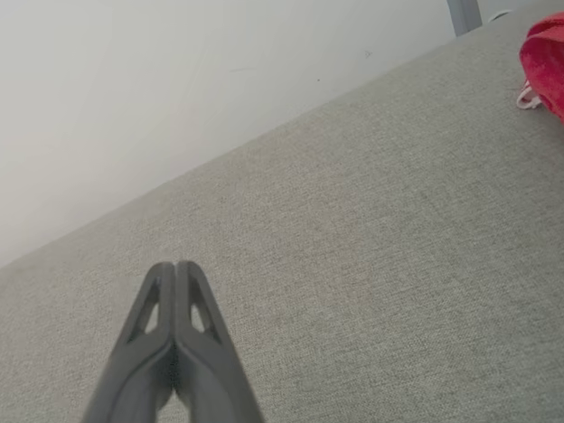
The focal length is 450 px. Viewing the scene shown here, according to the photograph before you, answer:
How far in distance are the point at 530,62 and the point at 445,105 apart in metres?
0.077

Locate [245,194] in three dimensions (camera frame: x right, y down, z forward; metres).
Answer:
(-0.029, -0.013, 0.352)

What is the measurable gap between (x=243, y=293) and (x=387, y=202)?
0.325 ft

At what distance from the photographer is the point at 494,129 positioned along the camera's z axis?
0.977ft

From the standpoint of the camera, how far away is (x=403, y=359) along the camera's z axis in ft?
0.694

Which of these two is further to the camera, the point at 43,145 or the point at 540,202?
the point at 43,145

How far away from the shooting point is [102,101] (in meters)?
0.538

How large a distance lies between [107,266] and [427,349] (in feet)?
0.824

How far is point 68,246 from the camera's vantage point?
0.421 metres

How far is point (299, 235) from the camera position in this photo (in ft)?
0.949

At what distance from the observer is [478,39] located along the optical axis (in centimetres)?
40.0

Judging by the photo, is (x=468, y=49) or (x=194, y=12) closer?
(x=468, y=49)

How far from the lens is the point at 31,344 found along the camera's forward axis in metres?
0.317

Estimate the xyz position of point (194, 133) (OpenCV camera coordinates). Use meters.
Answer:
(-0.116, -0.106, 0.594)

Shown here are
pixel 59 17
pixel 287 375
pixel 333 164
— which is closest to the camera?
pixel 287 375

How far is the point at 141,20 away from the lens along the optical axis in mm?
508

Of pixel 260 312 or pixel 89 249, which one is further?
pixel 89 249

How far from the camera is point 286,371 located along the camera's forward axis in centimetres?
22.4

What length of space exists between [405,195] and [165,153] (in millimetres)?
393

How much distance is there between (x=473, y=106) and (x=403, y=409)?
0.211 metres

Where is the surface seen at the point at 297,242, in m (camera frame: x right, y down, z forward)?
(0.009, 0.019, 0.284)

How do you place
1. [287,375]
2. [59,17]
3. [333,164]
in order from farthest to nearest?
1. [59,17]
2. [333,164]
3. [287,375]

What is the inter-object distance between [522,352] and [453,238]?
0.213 ft
